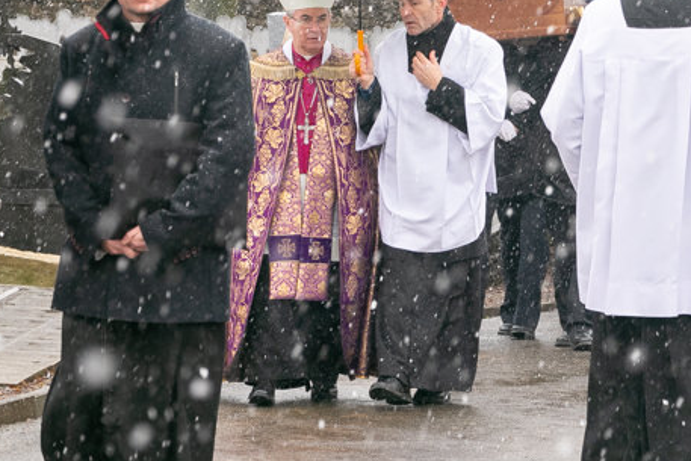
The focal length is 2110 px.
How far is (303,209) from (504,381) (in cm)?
160

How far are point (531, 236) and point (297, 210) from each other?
9.81 ft

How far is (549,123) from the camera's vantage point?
25.8ft

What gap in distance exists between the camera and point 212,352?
639 centimetres

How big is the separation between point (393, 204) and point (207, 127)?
12.0 ft

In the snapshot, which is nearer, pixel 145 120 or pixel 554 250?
pixel 145 120

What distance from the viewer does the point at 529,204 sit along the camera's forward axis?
503 inches

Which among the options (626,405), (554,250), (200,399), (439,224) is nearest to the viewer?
(200,399)

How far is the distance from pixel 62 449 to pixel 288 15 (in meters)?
4.24

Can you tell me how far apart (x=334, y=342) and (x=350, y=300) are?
0.21m

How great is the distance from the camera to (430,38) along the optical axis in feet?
32.9

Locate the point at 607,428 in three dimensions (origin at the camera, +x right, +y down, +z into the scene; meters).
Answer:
(0.92, 0.70, 7.50)

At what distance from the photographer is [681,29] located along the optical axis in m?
7.58

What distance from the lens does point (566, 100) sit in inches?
308

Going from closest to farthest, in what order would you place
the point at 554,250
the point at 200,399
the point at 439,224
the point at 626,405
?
the point at 200,399, the point at 626,405, the point at 439,224, the point at 554,250

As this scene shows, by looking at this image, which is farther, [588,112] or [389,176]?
[389,176]

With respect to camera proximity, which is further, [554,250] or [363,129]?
[554,250]

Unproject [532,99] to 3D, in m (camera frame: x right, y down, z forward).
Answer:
(1.11, -0.78, 12.52)

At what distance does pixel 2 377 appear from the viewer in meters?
10.1

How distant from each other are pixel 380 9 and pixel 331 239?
37.8 ft

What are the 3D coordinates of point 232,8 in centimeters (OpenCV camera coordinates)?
(-87, -171, 1621)

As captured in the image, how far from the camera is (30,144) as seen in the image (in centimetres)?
1756

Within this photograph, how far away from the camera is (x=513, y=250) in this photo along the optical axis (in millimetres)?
13018
